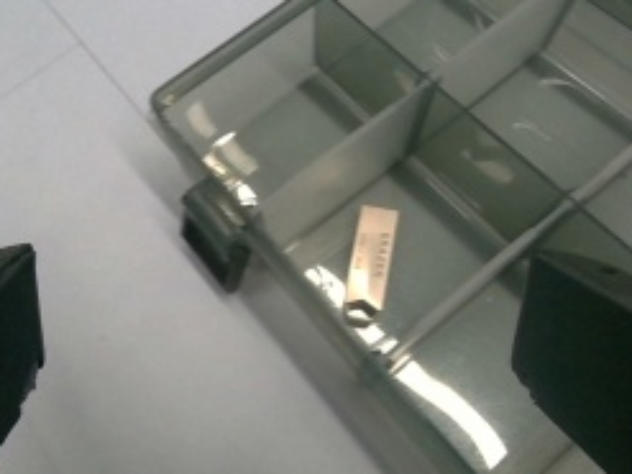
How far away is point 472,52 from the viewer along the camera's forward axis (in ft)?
0.54

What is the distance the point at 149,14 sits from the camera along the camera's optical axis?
0.22m

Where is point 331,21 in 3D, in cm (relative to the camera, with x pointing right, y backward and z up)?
(0.4, -17.9, 6.8)

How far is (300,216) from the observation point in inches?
6.65

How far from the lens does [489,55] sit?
0.580 feet

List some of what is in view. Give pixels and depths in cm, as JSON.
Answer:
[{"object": "box", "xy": [505, 183], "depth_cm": 16.5}, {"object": "black latch", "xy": [216, 234], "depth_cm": 15.8}, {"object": "small metal strip", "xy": [372, 257], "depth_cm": 17.9}]

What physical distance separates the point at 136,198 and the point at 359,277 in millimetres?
82

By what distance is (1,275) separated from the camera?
0.07 meters

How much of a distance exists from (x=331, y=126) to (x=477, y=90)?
0.05 m

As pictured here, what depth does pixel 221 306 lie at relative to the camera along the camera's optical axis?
178 millimetres

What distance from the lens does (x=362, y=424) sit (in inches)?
6.52

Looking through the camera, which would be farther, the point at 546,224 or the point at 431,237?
the point at 431,237

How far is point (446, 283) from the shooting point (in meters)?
0.18

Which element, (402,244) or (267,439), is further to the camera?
(402,244)

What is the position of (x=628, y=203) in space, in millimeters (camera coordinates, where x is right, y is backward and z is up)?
(96, -192, 10)

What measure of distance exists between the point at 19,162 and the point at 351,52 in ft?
0.42

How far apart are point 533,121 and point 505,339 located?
7.7 centimetres

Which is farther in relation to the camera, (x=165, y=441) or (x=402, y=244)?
(x=402, y=244)
